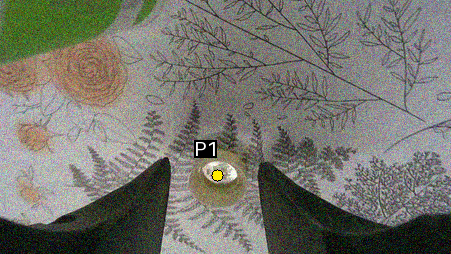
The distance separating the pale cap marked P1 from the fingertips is 9mm.
